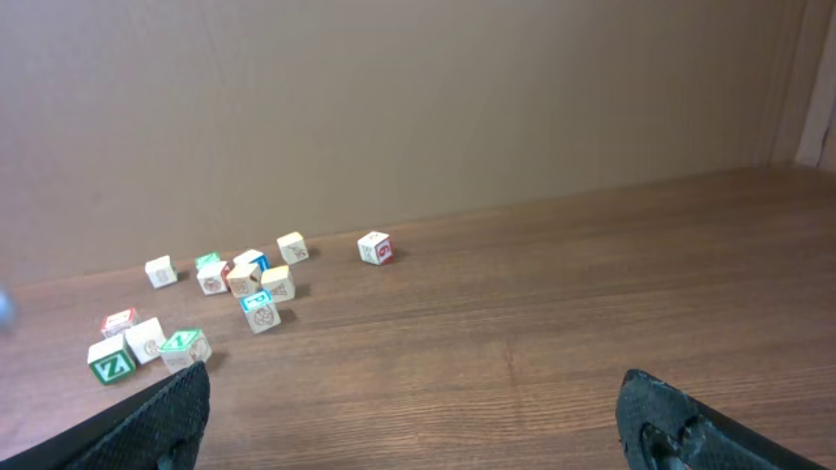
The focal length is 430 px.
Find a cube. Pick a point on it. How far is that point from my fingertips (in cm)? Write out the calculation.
Where the fingertips would meet: pixel (412, 390), depth ≈ 9.5 cm
Cube: pixel (111, 364), depth ≈ 40.7 cm
Forward = object depth - fingertip depth = 40.7 - 9.5 = 31.2 cm
Right of the fingertips ≈ -29.3 cm
Down from the fingertips ≈ 9.2 cm
Total distance = √(forward² + right² + down²) = √(31.2² + (-29.3)² + 9.2²) = 43.8 cm
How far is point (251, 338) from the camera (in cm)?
43.6
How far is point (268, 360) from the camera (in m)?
0.40
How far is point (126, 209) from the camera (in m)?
0.62
